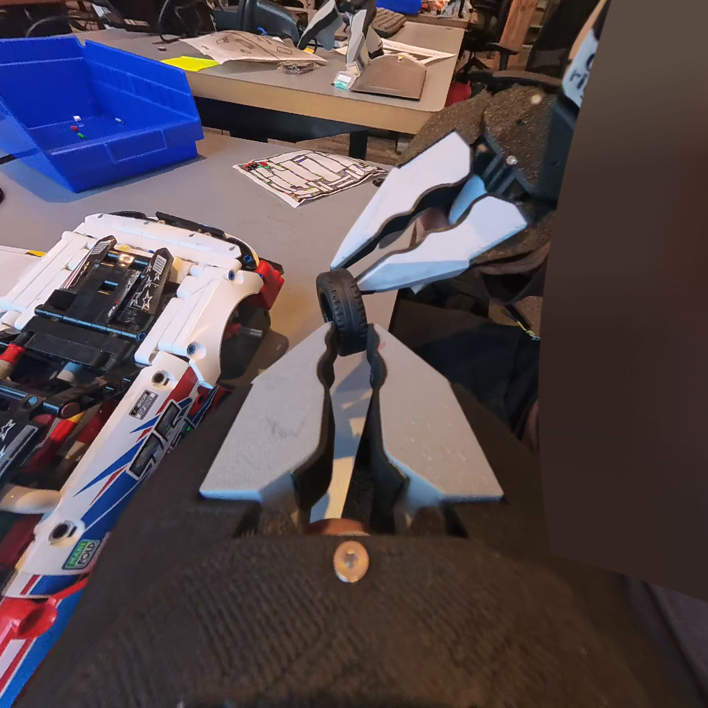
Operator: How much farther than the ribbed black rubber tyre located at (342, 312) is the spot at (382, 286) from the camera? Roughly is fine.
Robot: around 1 inch
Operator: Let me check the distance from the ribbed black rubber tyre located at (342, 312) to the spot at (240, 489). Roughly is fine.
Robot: around 3 inches
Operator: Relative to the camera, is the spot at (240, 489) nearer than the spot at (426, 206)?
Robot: yes
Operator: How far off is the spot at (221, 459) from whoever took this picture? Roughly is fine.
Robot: around 3 inches
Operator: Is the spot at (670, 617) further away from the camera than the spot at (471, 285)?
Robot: no
